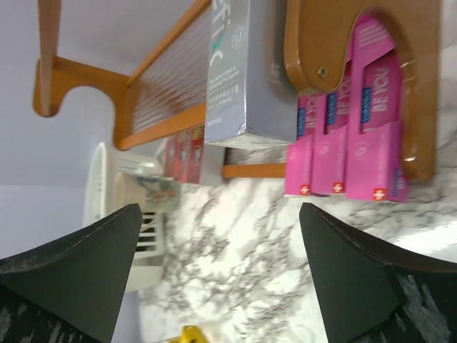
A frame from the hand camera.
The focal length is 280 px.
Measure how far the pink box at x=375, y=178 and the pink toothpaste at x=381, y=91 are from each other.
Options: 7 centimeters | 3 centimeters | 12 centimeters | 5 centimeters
7 centimeters
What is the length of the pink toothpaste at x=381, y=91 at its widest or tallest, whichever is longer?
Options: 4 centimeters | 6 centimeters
6 centimeters
